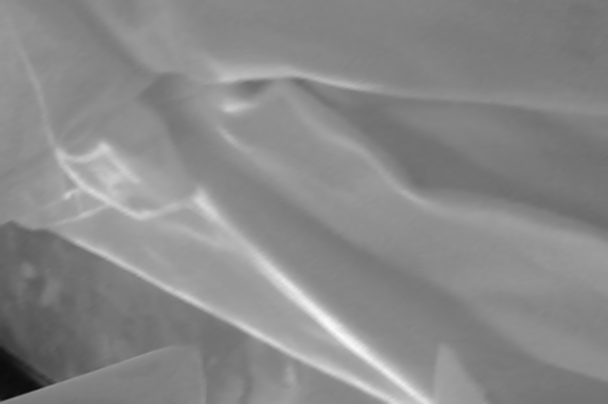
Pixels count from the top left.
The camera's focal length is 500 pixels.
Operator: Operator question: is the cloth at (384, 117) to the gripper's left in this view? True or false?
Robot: false
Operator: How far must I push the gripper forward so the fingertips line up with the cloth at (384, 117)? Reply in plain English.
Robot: The forward distance from the fingertips along the tool axis to the cloth at (384, 117) is 2.2in.
